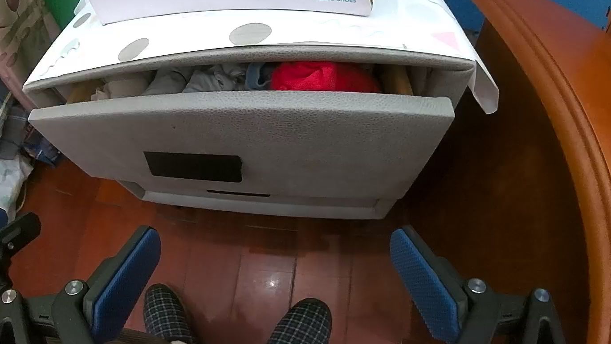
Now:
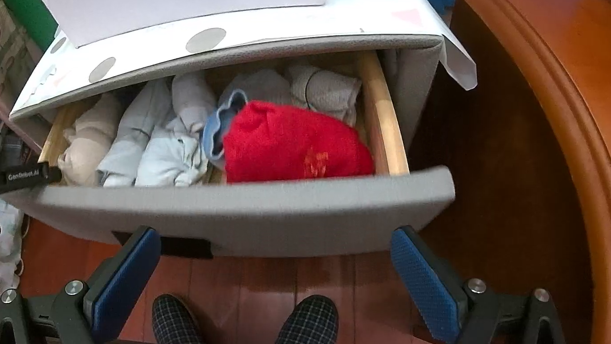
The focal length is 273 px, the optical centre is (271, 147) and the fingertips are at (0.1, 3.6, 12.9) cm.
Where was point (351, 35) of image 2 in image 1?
[395, 49]
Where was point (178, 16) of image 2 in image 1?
[219, 6]
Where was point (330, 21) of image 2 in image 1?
[374, 33]
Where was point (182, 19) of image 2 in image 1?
[223, 10]
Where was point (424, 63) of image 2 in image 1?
[453, 85]
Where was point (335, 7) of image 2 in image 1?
[379, 20]
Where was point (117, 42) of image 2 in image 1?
[150, 24]
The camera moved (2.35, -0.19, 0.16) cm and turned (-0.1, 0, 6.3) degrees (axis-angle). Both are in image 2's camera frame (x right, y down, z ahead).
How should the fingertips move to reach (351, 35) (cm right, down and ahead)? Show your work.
In image 1: (395, 49)
Lens distortion: too large to triangulate
Estimated depth: about 16.0 cm
Right of the camera: about 5.1 cm
Down from the camera: about -7.2 cm
From the fingertips = (right, down, depth) - fingertips = (5.1, -7.2, 16.0) - (0.1, 3.6, 12.9) = (5.0, -10.8, 3.1) cm
Between the fingers? no
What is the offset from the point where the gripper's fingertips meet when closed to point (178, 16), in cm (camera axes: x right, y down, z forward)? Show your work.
In image 1: (219, 6)
Lens distortion: too large to triangulate
Estimated depth: about 20.7 cm
Right of the camera: about -8.1 cm
Down from the camera: about -11.3 cm
From the fingertips = (right, down, depth) - fingertips = (-8.1, -11.3, 20.7) - (0.1, 3.6, 12.9) = (-8.2, -14.9, 7.8) cm
Between the fingers? no
